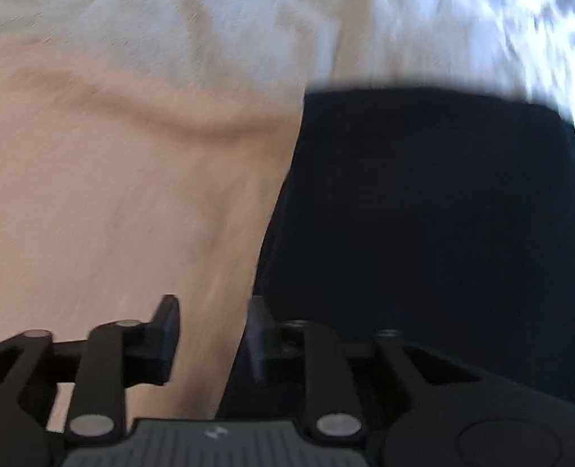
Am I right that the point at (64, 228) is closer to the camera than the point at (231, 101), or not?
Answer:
Yes
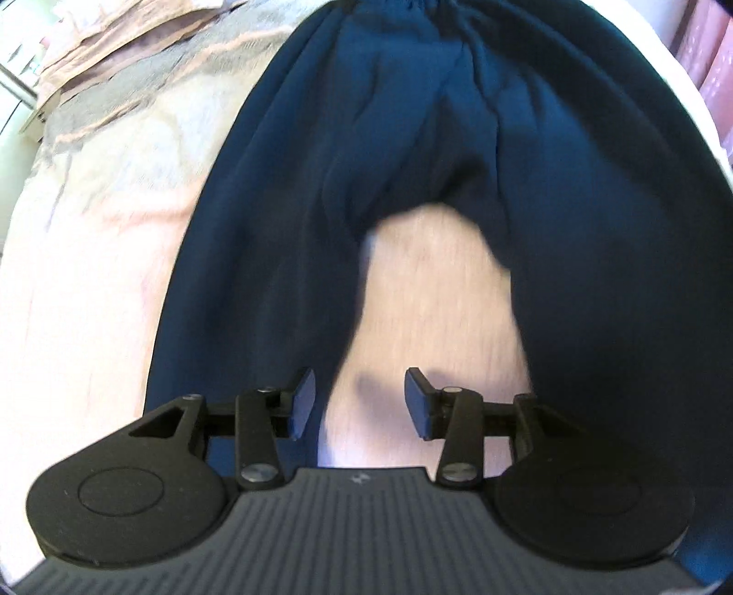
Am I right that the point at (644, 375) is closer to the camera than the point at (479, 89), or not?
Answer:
Yes
